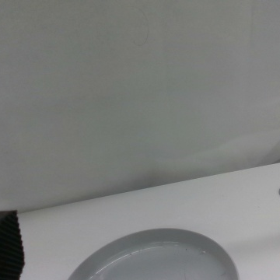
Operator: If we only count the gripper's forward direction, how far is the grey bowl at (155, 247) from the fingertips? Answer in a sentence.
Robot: Moving straight along its axis, the tool tip reaches the level of the grey bowl at (155, 247) after 0.266 m.
